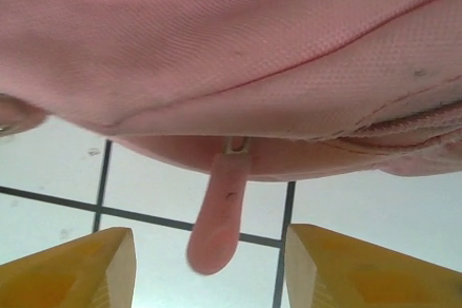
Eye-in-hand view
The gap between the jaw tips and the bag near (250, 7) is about 6 centimetres.
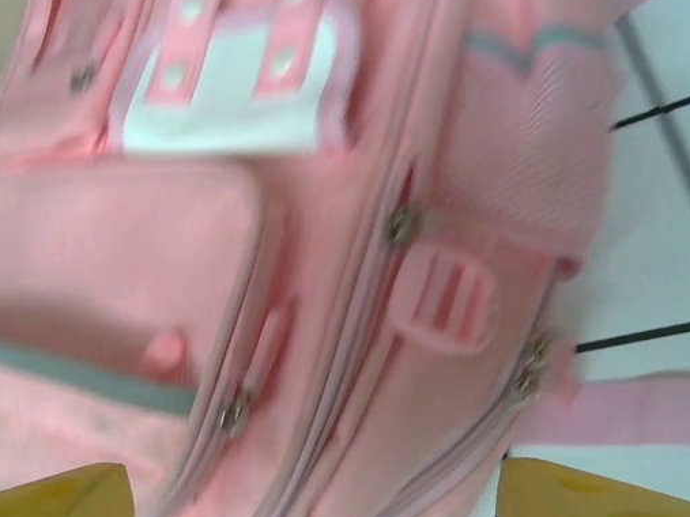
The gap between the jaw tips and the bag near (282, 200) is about 11 centimetres.
